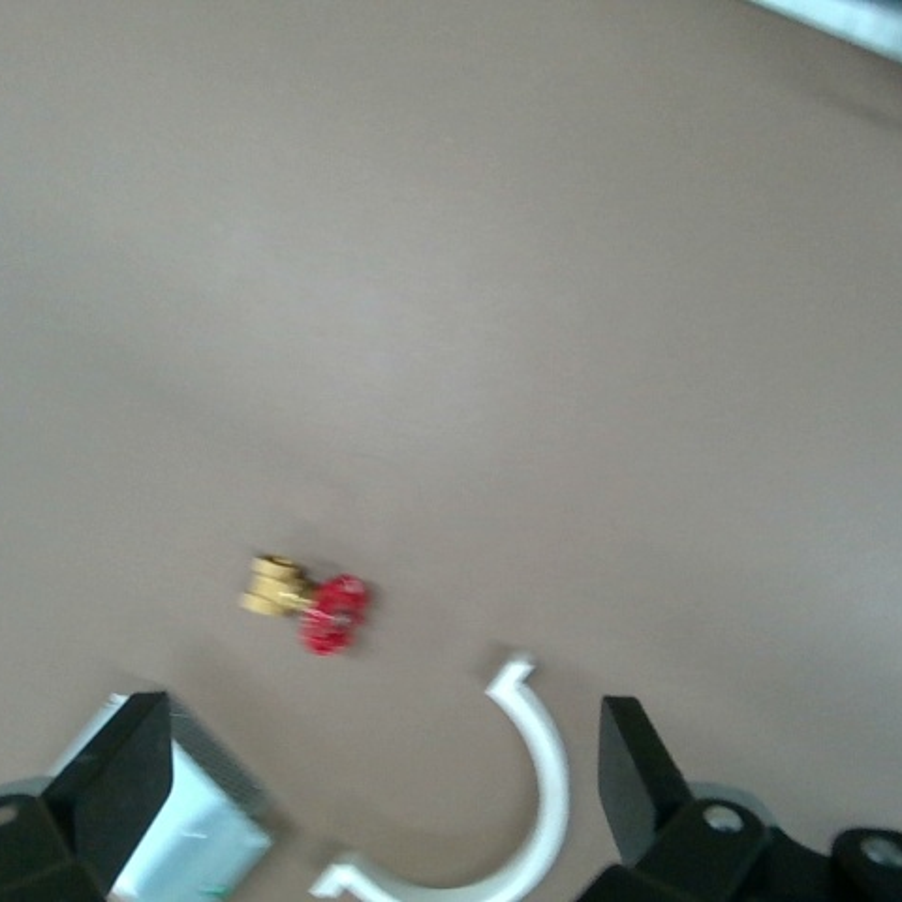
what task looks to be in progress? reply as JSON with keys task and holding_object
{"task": "gripper open over a surface with a few loose parts, likely about to pick one up", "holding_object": false}
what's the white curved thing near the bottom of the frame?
It's a C-shaped white piece with a small flared tip at each end, possibly a plastic bracket or clip.
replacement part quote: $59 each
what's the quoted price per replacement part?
$59 each
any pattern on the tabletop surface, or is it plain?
Plain, no pattern
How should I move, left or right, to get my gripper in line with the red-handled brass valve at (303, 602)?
Confirmed: left.
